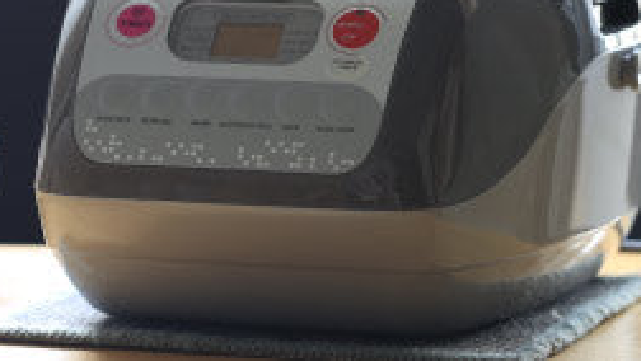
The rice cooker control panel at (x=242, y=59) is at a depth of 1.7 meters.
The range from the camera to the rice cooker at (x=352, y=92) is 1.6 meters.
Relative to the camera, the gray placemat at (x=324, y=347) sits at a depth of 1.7 meters.
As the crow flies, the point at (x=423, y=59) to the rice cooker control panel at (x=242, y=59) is 0.1 meters.
